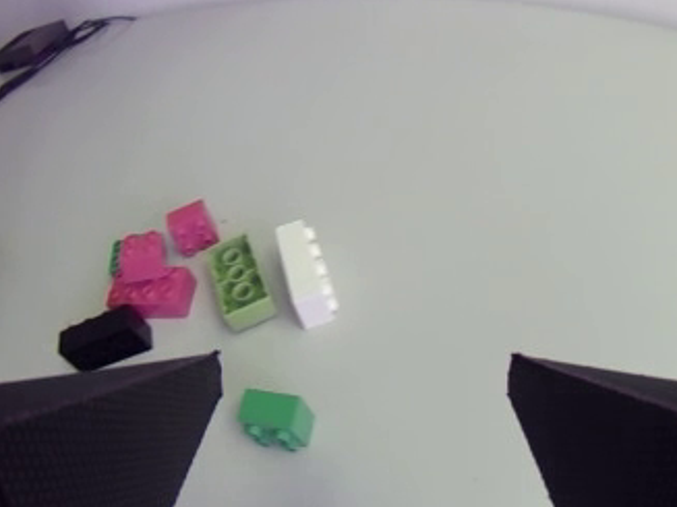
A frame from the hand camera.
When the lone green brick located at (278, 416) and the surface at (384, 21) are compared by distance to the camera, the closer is the lone green brick located at (278, 416).
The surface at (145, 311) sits 31.1 cm from the camera.
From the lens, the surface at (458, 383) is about 24.7 cm away.
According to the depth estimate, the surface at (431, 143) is 38.0 cm from the camera.
